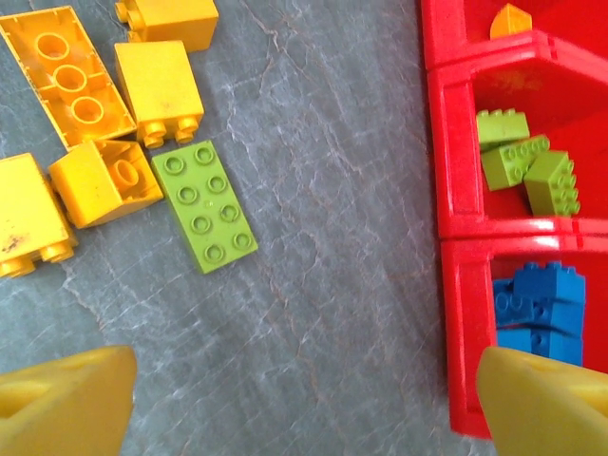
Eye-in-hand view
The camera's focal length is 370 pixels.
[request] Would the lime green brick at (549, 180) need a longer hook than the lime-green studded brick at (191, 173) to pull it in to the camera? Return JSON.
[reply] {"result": "yes"}
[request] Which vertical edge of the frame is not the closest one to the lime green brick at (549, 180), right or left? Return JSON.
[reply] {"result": "left"}
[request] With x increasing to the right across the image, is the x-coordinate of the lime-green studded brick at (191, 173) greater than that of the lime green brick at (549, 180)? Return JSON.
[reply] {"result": "no"}
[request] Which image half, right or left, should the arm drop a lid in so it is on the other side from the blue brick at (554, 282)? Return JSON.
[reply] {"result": "left"}
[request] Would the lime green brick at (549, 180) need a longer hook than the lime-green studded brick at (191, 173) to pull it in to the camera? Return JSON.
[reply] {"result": "yes"}
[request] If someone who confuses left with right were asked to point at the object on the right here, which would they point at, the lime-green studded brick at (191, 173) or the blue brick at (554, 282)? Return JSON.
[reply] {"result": "the lime-green studded brick"}
